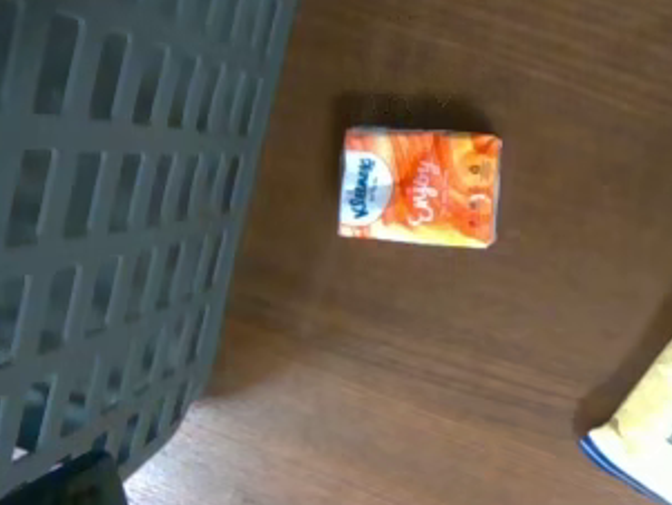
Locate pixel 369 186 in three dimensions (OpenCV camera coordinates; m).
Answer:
(0.017, -0.032, 0.351)

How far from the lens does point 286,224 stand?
1.300 ft

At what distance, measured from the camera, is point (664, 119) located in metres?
0.324

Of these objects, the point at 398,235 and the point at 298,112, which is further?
the point at 298,112

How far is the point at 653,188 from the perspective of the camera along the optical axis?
32.9cm

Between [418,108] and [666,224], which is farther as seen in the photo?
[418,108]

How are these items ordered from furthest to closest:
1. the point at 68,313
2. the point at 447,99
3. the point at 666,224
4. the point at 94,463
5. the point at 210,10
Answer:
1. the point at 447,99
2. the point at 666,224
3. the point at 210,10
4. the point at 68,313
5. the point at 94,463

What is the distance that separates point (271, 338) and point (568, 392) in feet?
0.525

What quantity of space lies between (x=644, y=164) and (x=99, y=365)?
0.816 feet

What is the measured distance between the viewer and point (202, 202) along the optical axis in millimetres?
322

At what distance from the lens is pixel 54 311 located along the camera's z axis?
241 millimetres

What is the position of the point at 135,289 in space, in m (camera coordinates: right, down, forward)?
(-0.071, 0.013, 0.286)

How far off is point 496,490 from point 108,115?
0.261 m

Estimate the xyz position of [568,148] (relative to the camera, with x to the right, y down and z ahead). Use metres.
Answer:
(0.114, -0.051, 0.341)

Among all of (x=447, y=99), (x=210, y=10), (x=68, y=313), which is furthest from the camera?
(x=447, y=99)

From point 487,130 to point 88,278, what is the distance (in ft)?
0.642

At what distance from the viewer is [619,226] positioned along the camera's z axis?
1.103 ft

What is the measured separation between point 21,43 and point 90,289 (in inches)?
3.55

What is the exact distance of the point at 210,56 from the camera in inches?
11.40

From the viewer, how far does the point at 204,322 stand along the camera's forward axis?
373mm

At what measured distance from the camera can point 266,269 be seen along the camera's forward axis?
1.320 feet

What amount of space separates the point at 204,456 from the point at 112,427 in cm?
13.0

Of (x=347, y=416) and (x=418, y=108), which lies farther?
(x=347, y=416)
